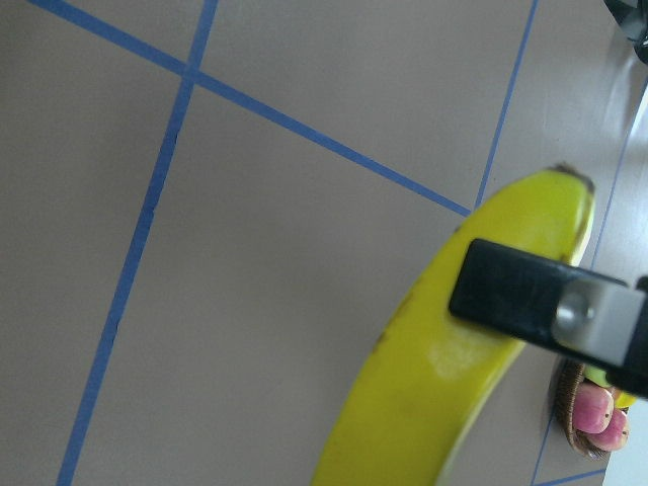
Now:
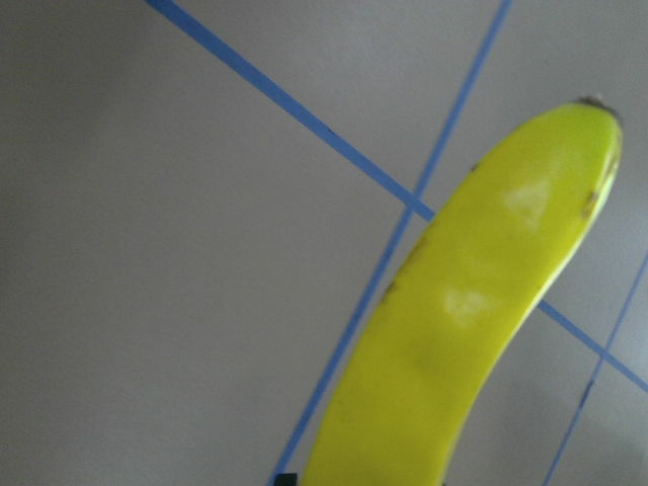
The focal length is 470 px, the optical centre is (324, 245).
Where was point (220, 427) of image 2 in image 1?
out of view
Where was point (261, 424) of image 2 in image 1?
[57, 345]
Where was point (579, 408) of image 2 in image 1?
hidden
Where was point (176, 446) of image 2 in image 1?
out of view
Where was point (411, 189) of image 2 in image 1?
[185, 59]
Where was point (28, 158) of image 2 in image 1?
out of view
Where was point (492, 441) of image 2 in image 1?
[365, 324]
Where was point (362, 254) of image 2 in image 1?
[136, 137]
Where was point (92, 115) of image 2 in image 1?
out of view
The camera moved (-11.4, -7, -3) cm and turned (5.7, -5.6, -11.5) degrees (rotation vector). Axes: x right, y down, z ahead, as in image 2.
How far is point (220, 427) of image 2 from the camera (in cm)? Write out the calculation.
In image 1: out of view, so can't triangulate
Estimated depth ≈ 33.6 cm
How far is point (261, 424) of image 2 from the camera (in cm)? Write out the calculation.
In image 1: (57, 345)
Lens distortion: small
Corrected for the turn = (57, 345) rotated by (-5.7, 5.6, 11.5) degrees = (92, 339)
Parallax in x = 92 - 261 = -169 px
Pixels from centre = 92 - 324 = -232 px
Depth = (focal length × move right - pixels from centre × move ahead) / parallax = (470 × (-11.4) - (-232) × (-3)) / (-169) = (-5358 - 696) / (-169) = -6054 / (-169) = 35.8 cm
